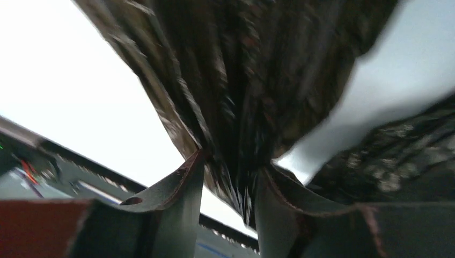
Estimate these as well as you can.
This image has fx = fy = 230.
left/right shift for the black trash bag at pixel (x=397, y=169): right by 0.123 meters
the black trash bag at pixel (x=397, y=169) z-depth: 0.165 meters
